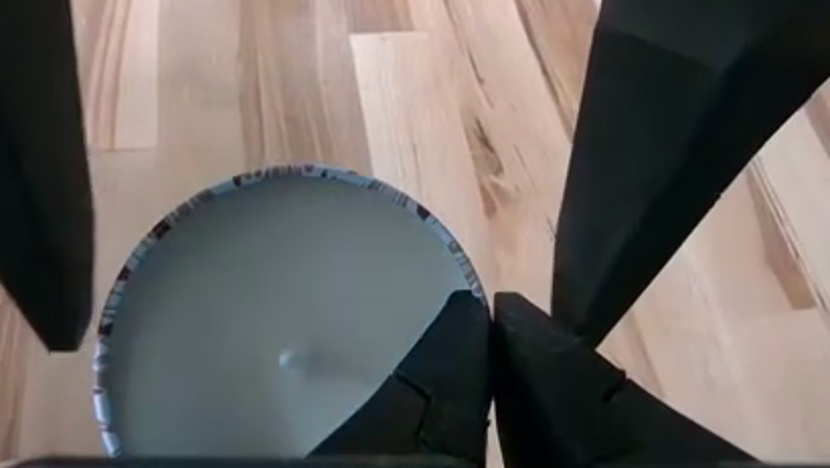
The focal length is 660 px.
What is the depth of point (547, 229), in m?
0.28
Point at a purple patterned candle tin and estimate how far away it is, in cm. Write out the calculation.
Position in the image: (286, 284)
Endpoints: (108, 447), (398, 192)
Size in pixels = √((398 − 108)² + (447 − 192)²) = 386 px
True size ≈ 5.7 cm
Distance from the camera = focal length × true size / size in pixels = 660 × 5.7 / 386 = 9.7 cm
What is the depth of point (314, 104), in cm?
29.6
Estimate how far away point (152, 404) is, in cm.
9.7
